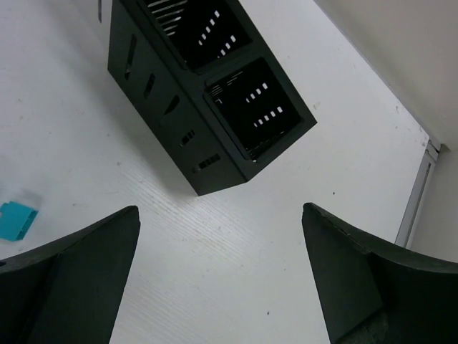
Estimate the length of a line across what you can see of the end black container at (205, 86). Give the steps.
Real size ~ 16.0 cm
Edge pixels: (142, 118), (259, 34)
Size in pixels = sqrt((259 - 142)**2 + (118 - 34)**2) = 144 px
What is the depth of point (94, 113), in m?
0.321
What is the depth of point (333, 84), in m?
0.503
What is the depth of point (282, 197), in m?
0.412
